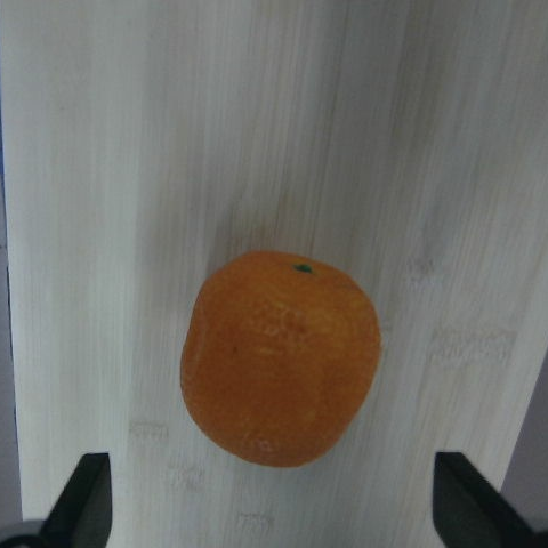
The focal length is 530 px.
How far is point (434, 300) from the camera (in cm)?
22.1
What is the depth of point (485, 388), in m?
0.238
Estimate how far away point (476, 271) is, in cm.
21.7
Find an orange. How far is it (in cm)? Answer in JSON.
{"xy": [283, 345], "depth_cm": 15.9}
